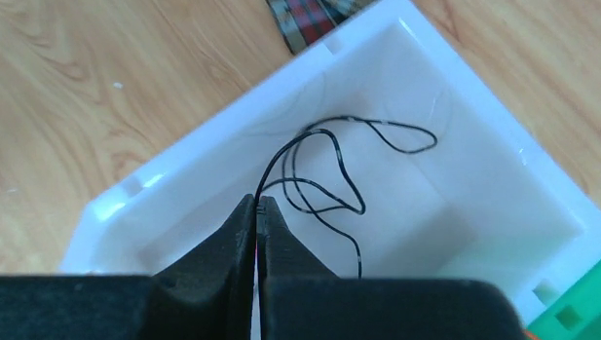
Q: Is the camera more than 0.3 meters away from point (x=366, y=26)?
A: No.
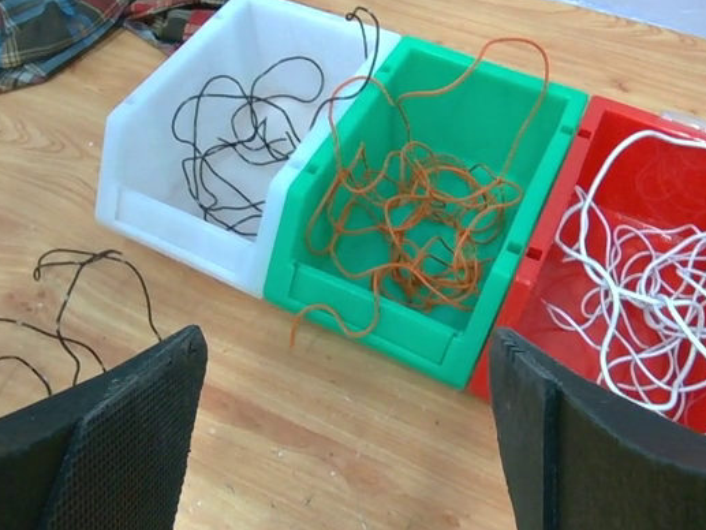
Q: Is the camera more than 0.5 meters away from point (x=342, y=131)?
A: No.
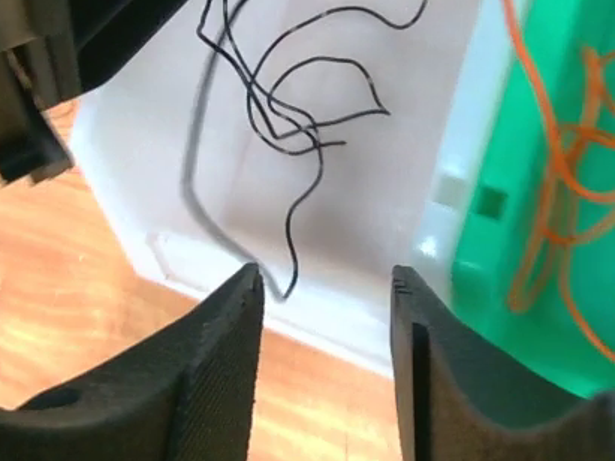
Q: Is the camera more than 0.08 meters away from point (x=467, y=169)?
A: Yes.
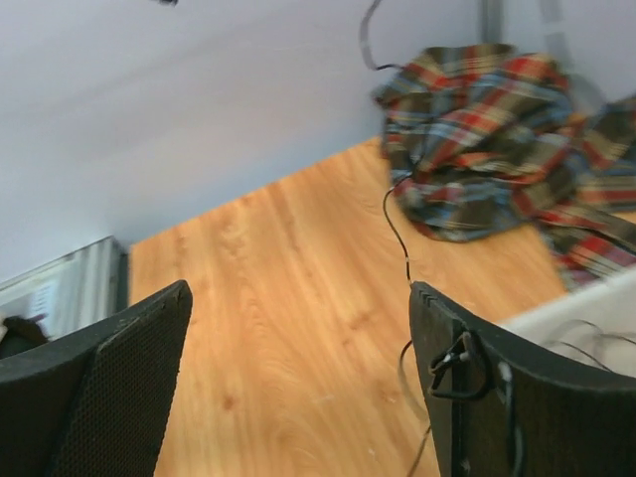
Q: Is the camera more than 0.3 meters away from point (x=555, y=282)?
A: Yes.
